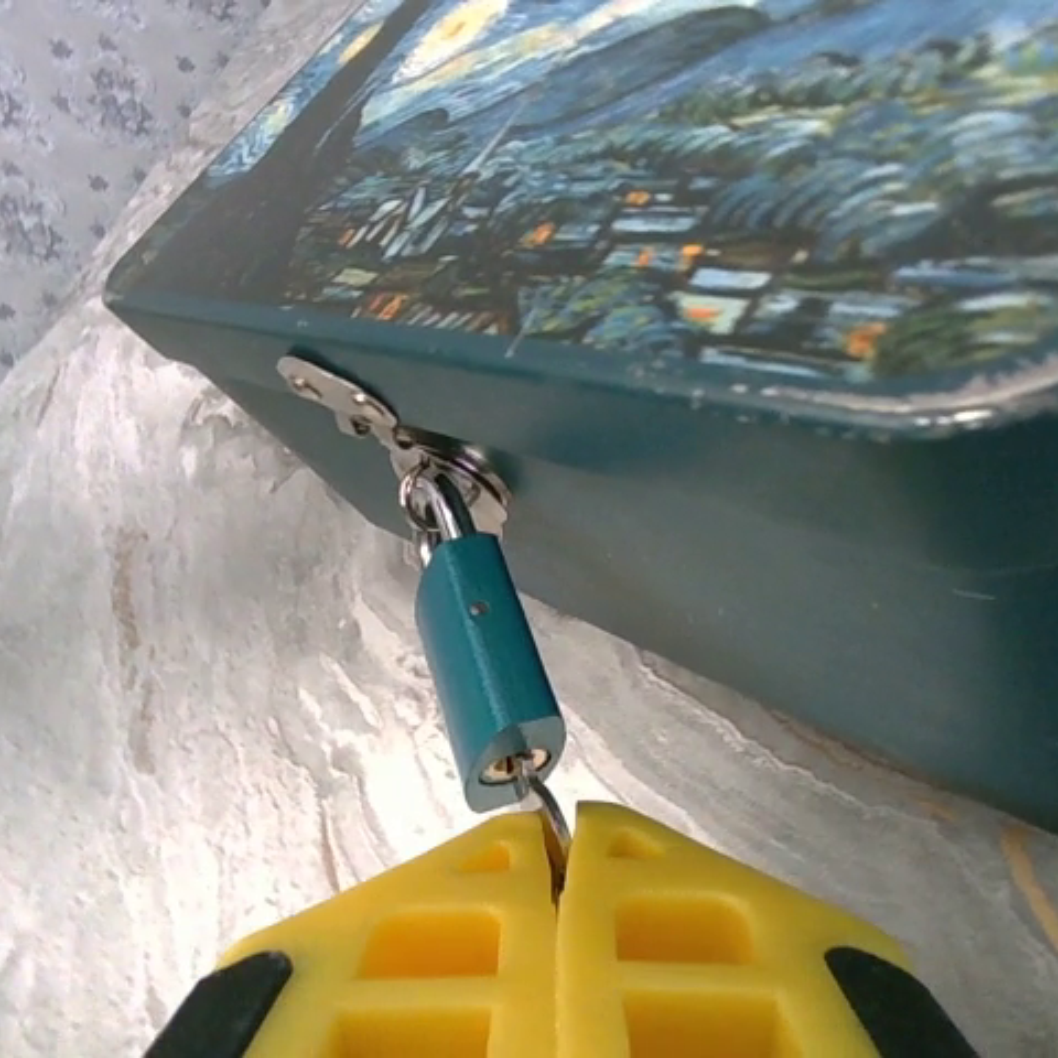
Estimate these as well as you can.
Would a gripper starting at the right edge of the image have less or more risk of hitting the painted box seen at <829, 314> than one at the left edge? Answer in JSON.
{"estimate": "more"}

Assuming x increases rightward, does the painted box seen at <829, 314> have a smaller x-coordinate than the image's centre pixel? Answer in JSON.
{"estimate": "no"}

